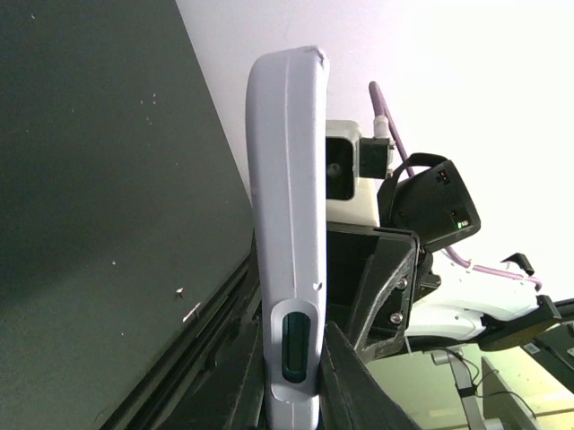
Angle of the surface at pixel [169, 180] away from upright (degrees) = 90
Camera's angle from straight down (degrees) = 77
